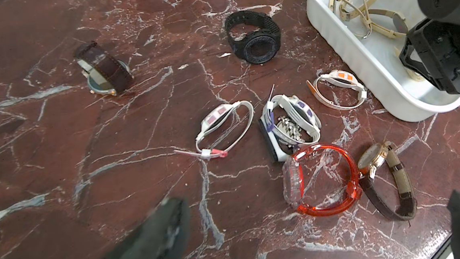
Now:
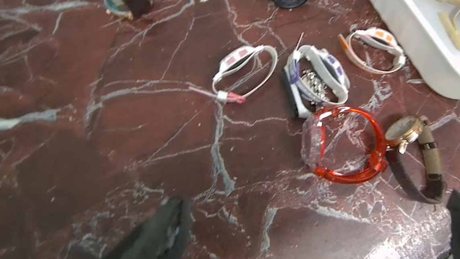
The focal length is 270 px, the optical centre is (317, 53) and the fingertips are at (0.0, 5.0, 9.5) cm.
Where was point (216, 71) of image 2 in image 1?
[198, 131]
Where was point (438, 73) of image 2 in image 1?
[395, 101]
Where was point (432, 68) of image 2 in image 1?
[389, 98]
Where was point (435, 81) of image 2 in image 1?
[394, 109]
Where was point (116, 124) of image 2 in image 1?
[105, 198]
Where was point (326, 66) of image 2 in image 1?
[297, 111]
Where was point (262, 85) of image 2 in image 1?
[242, 137]
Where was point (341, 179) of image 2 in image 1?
[323, 212]
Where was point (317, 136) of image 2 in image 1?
[295, 176]
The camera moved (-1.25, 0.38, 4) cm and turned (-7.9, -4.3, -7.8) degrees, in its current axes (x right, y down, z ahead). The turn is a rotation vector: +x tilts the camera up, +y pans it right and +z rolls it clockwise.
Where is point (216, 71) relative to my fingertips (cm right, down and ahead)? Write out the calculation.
Same point in image 1: (198, 131)
Lens distortion: small
Without the rotation = (198, 131) rotated by (7.9, 4.3, 7.8) degrees = (218, 76)
Parallax in y = 76 - 71 = 5 px, too small to triangulate
Estimated depth ≈ 26.6 cm
Right of the camera ≈ -10.0 cm
Down from the camera ≈ 1.6 cm
Offset = (right, down, depth) - fingertips = (-10.0, 1.6, 26.6) - (0.0, 5.0, 9.5) = (-10.0, -3.4, 17.1) cm
Would the fingertips close on that exact spot? no
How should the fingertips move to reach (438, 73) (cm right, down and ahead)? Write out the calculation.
Same point in image 1: (395, 101)
Lens distortion: small
Without the rotation = (395, 101) rotated by (7.9, 4.3, 7.8) degrees = (411, 76)
Parallax in x = 411 - 438 = -27 px
Pixels from centre = 411 - 317 = 94 px
Depth = (focal length * move right - pixels from centre * move ahead) / parallax = (270 * (-1.25) - 94 * 4) / (-27) = (-337.5 - 376) / (-27) = -713.5 / (-27) = 26.4 cm
Right of the camera ≈ 11.8 cm
Down from the camera ≈ 1.8 cm
Offset = (right, down, depth) - fingertips = (11.8, 1.8, 26.4) - (0.0, 5.0, 9.5) = (11.8, -3.2, 16.9) cm
Would the fingertips close on that exact spot? no
